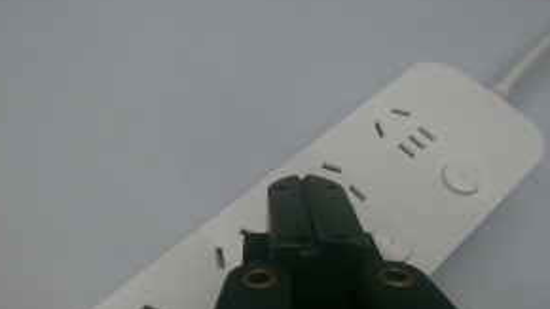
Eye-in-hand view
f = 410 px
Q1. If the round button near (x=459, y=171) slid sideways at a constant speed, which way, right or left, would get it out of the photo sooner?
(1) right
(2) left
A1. (1)

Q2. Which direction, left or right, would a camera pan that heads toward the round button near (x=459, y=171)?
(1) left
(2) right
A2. (2)

